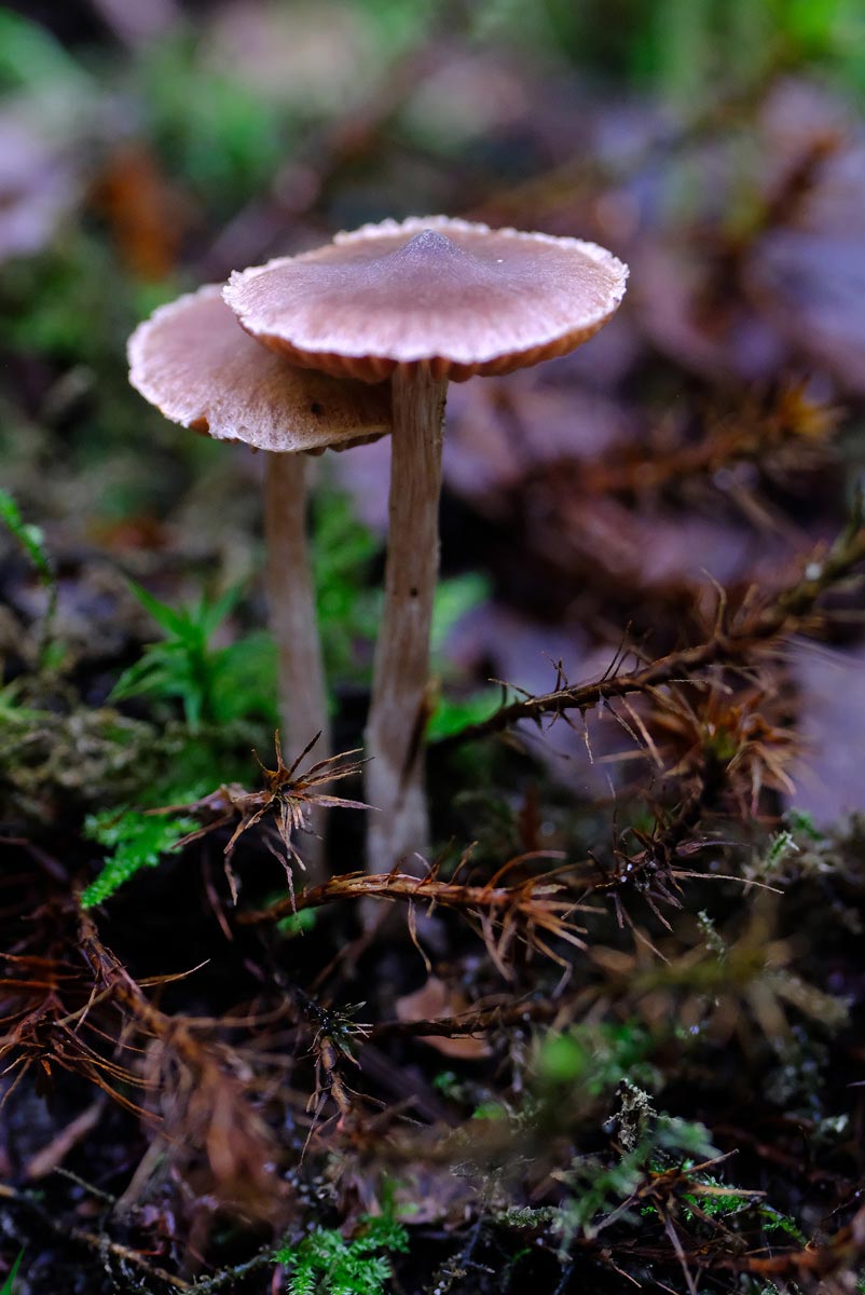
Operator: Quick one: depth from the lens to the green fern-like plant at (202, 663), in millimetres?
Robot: 131
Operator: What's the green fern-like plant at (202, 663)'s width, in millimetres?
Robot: 20
